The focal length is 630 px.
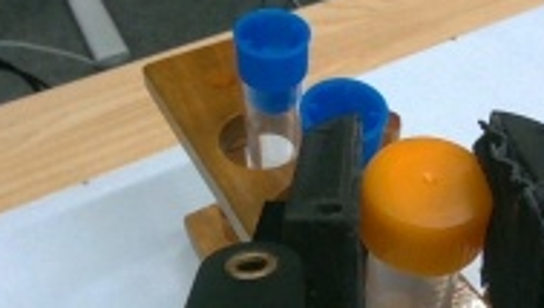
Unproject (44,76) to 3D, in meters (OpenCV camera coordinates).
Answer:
(-0.462, -0.161, 1.372)

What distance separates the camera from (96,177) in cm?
28.1

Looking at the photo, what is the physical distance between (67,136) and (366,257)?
266 millimetres

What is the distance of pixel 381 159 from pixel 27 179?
25.5cm

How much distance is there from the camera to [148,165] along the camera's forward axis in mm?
284

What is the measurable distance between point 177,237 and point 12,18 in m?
1.437

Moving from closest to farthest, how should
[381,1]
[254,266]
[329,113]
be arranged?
[254,266] < [329,113] < [381,1]

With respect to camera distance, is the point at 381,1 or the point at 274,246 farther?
the point at 381,1

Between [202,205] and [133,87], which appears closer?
[202,205]

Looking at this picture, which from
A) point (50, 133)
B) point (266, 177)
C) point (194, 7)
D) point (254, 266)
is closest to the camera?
point (254, 266)

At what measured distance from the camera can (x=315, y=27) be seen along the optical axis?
1.260 feet

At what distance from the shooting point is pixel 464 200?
84 millimetres

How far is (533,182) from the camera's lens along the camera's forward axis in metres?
0.076

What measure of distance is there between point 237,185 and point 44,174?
0.609 feet

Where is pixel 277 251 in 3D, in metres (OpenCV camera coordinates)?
(0.001, 0.011, 0.073)

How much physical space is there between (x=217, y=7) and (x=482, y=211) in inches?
58.49

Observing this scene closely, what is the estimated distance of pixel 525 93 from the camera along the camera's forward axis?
0.977 ft

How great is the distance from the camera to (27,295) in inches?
9.57

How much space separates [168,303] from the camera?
0.233 meters

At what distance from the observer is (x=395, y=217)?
0.084m

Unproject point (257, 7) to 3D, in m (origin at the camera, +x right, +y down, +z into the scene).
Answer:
(-0.029, -0.350, 1.507)

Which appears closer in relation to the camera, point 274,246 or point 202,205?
point 274,246

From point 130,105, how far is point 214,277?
0.286m
